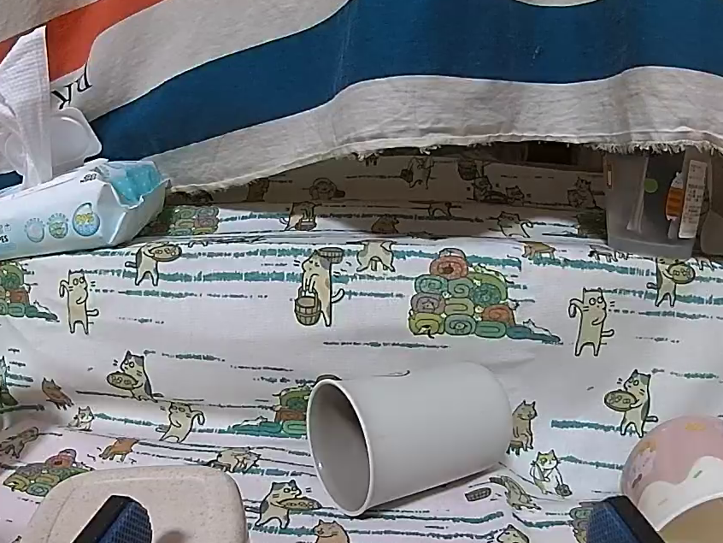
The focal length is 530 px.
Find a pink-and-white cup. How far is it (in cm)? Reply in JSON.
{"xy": [696, 481], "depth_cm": 19.2}
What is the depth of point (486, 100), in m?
0.32
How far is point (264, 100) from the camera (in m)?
0.37
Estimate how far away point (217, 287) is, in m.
0.36
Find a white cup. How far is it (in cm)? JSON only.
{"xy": [387, 439], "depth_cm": 27.7}
